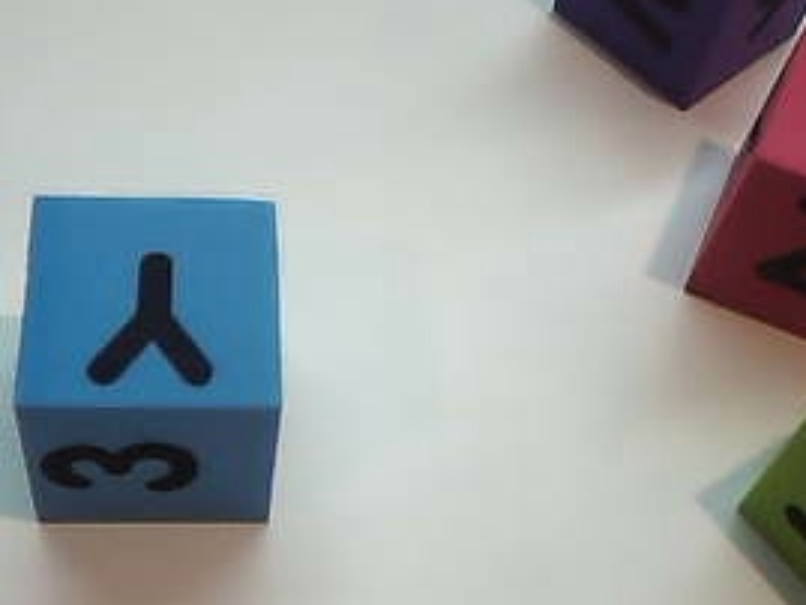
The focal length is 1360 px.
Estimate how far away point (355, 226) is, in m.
0.34
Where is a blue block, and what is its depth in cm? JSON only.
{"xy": [151, 318], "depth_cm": 26.3}
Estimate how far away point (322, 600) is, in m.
0.29
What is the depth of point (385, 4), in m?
0.39
